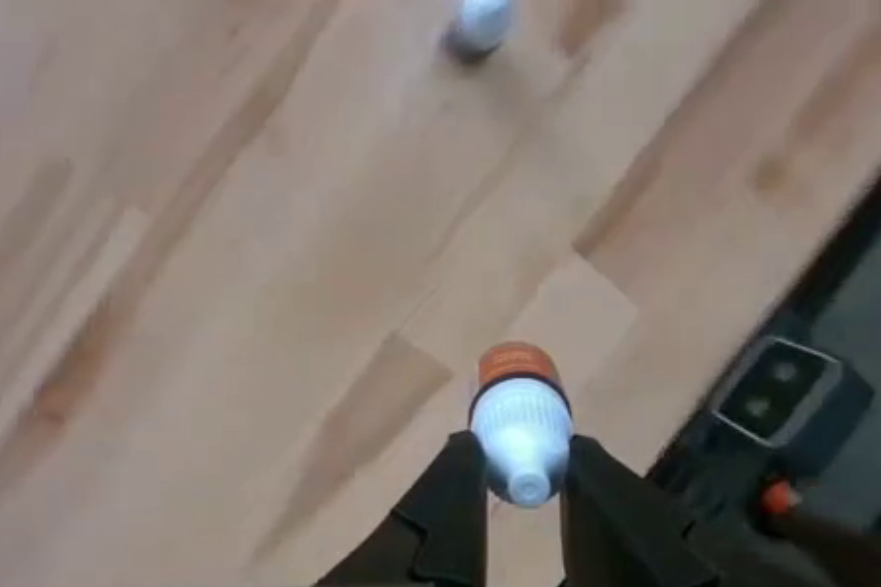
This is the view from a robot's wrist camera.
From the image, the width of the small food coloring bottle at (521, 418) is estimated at 17 millimeters.
